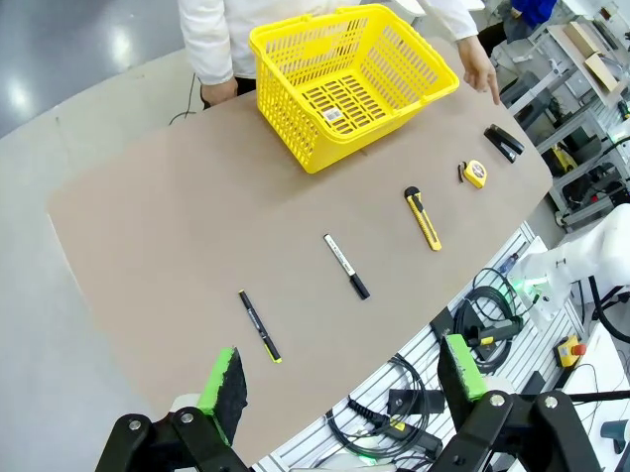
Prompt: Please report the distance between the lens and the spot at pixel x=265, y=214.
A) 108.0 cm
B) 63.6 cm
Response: B

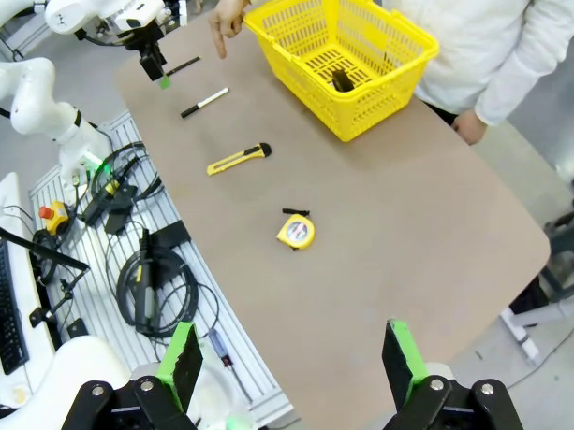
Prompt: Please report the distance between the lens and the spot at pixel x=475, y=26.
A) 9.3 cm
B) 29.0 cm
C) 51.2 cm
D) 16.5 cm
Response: C

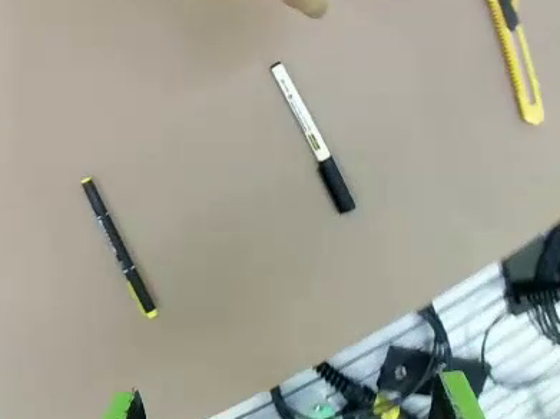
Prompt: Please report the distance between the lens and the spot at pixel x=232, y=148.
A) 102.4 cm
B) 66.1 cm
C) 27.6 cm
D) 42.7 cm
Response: D

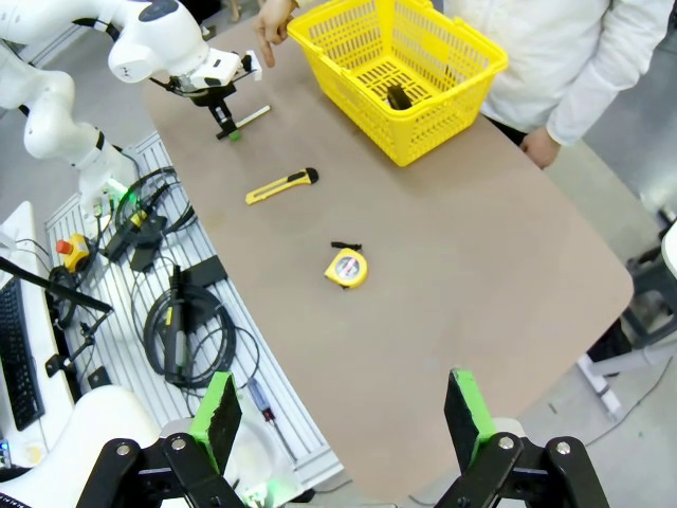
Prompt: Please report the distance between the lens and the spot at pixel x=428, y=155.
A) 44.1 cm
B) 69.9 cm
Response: B

